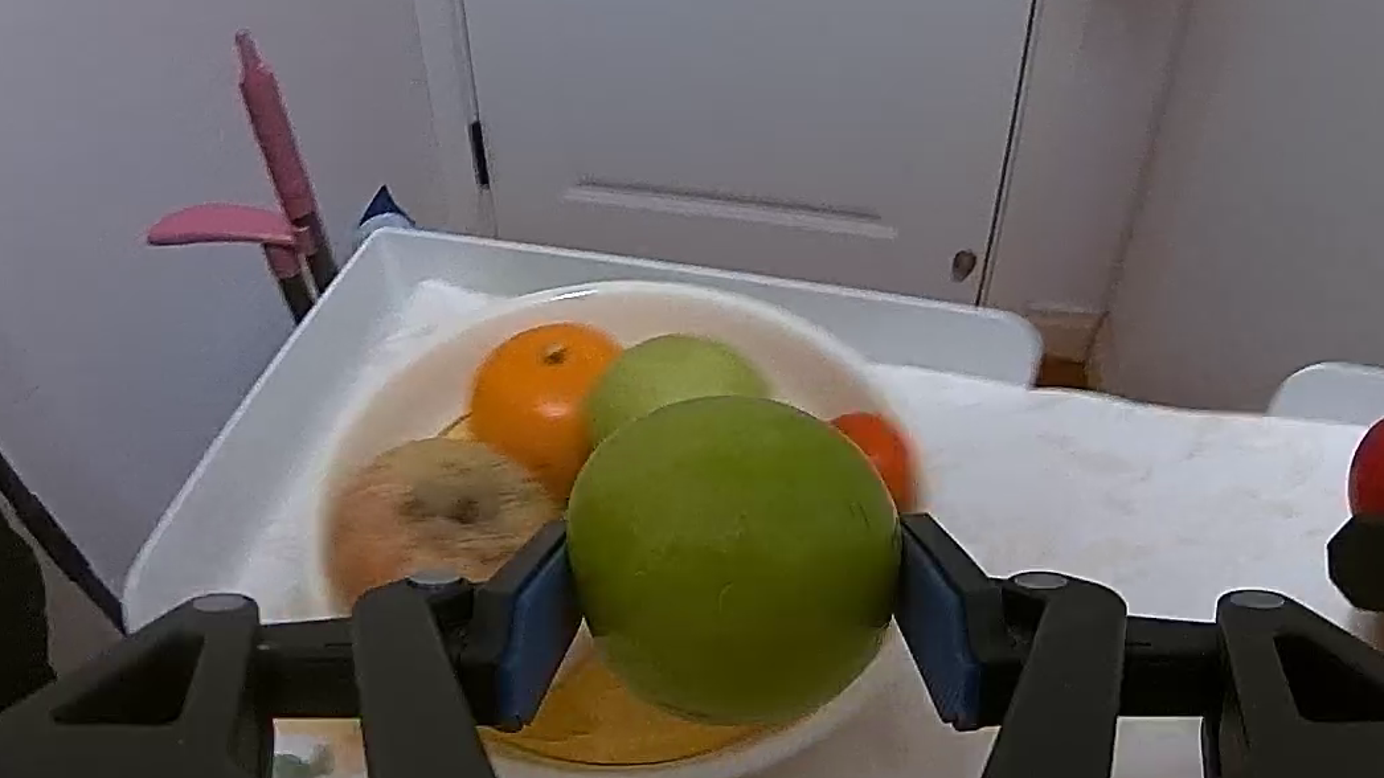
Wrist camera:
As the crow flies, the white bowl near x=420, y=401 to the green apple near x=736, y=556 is 242mm.
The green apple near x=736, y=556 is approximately 45mm in width.
